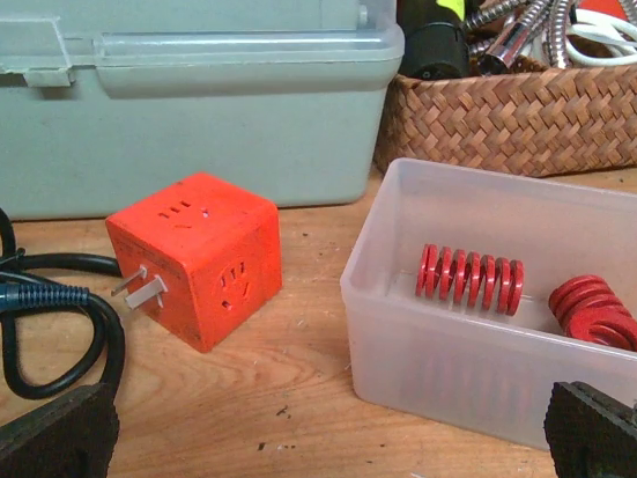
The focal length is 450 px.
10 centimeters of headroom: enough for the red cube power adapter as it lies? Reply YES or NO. YES
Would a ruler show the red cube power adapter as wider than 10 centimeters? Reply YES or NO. NO
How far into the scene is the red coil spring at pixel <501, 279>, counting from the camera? Somewhere near 22.8 centimeters.
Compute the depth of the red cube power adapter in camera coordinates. 19.4 centimeters or so.
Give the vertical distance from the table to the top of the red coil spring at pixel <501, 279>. It reaches 3.2 centimeters.
